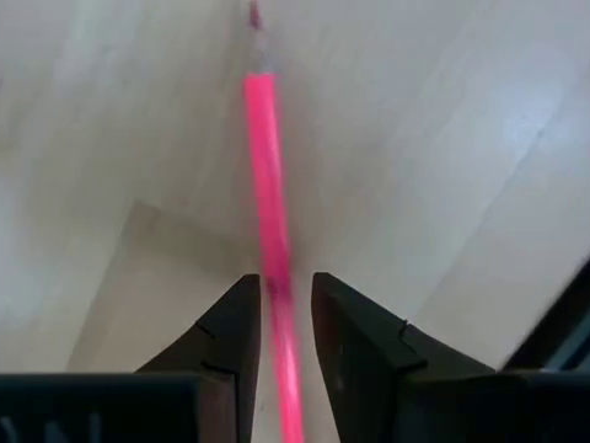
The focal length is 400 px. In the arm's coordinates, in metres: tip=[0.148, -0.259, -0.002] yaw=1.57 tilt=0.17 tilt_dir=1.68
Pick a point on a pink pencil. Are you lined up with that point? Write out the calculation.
Pink pencil: at (264, 147)
Going straight down, the gripper lands at: (274, 284)
Offset right in the picture ~ -0.003 m
Offset up in the picture ~ 0.040 m
Picture right, in the arm's axes = (cos(yaw), sin(yaw)) = (cos(1.57), sin(1.57)) = (0.001, 1.000)
Picture up, in the arm's axes = (-sin(yaw), cos(yaw)) = (-1.000, 0.001)
Move = offset right * picture right + offset up * picture up = -0.003 * (0.001, 1.000) + 0.040 * (-1.000, 0.001) = (-0.040, -0.003) m
New position = tip + move = (0.148, -0.259) + (-0.040, -0.003) = (0.108, -0.262) m
Length of the move = sqrt((-0.040)**2 + (-0.003)**2) = 0.040 m
Lined up (within 0.02 m)? 0.040 >= 0.02, so no
